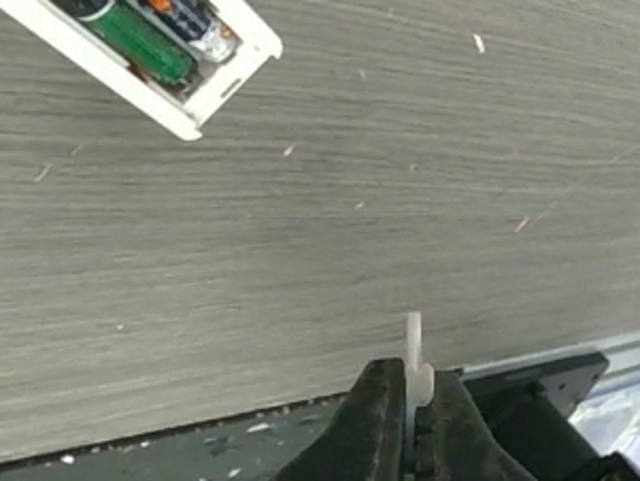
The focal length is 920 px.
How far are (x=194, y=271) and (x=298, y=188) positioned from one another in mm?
44

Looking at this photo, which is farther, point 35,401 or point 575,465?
point 575,465

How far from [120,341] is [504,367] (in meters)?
0.27

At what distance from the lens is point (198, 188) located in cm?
28.1

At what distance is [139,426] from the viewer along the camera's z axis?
34.6 cm

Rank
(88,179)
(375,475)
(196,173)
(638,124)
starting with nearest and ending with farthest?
(375,475) < (88,179) < (196,173) < (638,124)

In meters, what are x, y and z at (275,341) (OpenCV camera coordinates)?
(-0.016, 0.040, 0.361)

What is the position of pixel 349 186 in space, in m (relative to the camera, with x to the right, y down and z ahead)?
(0.011, -0.019, 0.322)

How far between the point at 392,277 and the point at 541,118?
89mm

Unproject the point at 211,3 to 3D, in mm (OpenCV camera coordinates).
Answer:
(-24, -53, 212)

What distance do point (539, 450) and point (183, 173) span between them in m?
0.31

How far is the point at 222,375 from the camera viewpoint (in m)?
0.36

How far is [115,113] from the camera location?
246mm

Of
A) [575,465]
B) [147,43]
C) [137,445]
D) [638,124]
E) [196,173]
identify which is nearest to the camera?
[147,43]

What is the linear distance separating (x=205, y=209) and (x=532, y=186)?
167mm

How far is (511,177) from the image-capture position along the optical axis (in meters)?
0.38

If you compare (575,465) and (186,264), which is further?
(575,465)

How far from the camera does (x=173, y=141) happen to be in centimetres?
26.3

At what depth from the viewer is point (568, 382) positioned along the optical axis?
0.58 metres

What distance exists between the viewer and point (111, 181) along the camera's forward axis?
0.26m

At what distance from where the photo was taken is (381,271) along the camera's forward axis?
1.220 feet

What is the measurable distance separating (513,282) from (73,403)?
0.23 m

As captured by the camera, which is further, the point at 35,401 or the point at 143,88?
the point at 35,401
